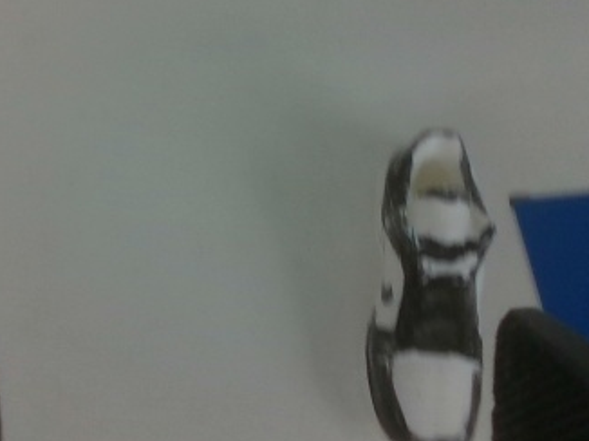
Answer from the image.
**Question:** Which way is the shoe from the fingertips, left or right, and how far? Tell me briefly.
**Answer:** Close to 0.089 m right.

**Question:** If the end effector travels 0.5 m straight along where it's pointed, does it stop short of the shoe? Write 1 for yes and 0 for no.
**Answer:** 0

